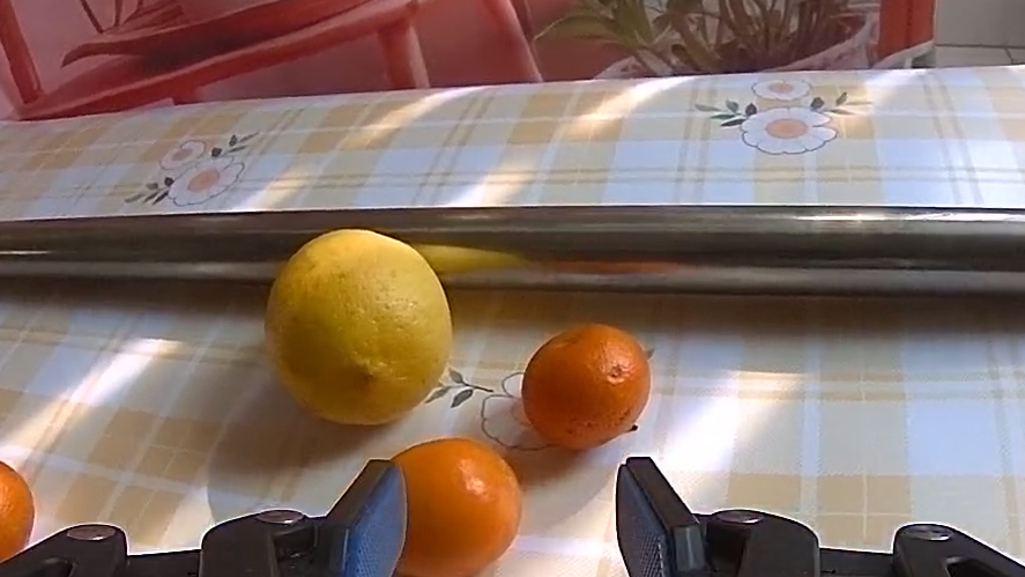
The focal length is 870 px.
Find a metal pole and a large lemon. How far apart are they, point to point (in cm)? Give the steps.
Metal pole: at (814, 252), depth ~ 24.6 cm
Large lemon: at (358, 315), depth ~ 23.3 cm
Difference across the image ~ 13.3 cm
Depth difference = 24.6 - 23.3 = 1.3 cm
Distance = sqrt(difference across the image**2 + depth difference**2) = sqrt(13.3**2 + 1.3**2) = 13.4 cm
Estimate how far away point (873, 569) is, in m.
0.08
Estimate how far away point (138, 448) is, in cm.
27.3
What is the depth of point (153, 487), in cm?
25.9
